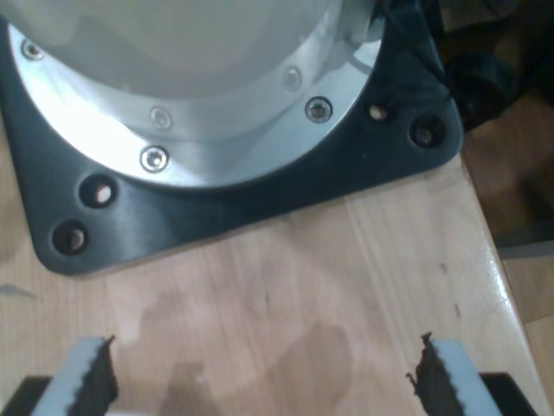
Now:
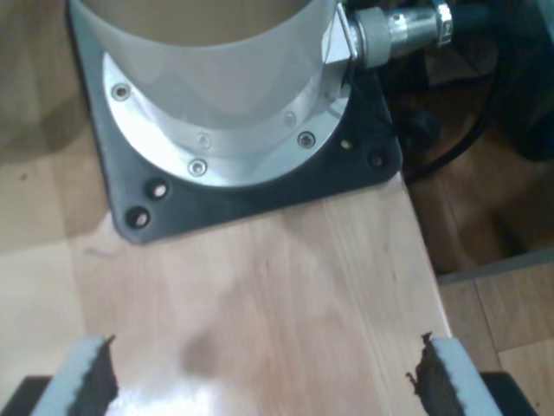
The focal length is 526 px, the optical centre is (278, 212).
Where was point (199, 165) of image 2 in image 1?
[157, 156]
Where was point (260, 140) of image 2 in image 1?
[248, 114]
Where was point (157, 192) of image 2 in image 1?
[99, 197]
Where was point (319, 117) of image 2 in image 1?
[338, 73]
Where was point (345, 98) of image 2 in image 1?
[376, 41]
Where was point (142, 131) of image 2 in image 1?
[67, 106]
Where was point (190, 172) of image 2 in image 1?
[144, 167]
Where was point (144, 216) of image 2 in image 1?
[79, 234]
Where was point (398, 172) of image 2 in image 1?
[458, 154]
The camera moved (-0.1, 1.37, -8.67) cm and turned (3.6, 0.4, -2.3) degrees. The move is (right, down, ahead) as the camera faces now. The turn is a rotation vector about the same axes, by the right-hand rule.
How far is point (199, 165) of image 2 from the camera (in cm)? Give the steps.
In image 1: (157, 156)
Lens distortion: small
Corrected for the turn = (157, 156) rotated by (-3.6, -0.4, 2.3) degrees = (155, 184)
Parallax in x = 155 - 199 = -44 px
Pixels from centre = 155 - 278 = -123 px
Depth = (focal length * move right - pixels from centre * move ahead) / parallax = (526 * (-0.1) - (-123) * (-8.67)) / (-44) = (-52.6 - 1066.41) / (-44) = -1119.01 / (-44) = 25.4 cm
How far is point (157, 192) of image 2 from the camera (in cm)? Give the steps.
In image 1: (99, 197)
Lens distortion: small
Corrected for the turn = (99, 197) rotated by (-3.6, -0.4, 2.3) degrees = (95, 223)
Parallax in x = 95 - 157 = -62 px
Pixels from centre = 95 - 278 = -183 px
Depth = (focal length * move right - pixels from centre * move ahead) / parallax = (526 * (-0.1) - (-183) * (-8.67)) / (-62) = (-52.6 - 1586.61) / (-62) = -1639.21 / (-62) = 26.4 cm
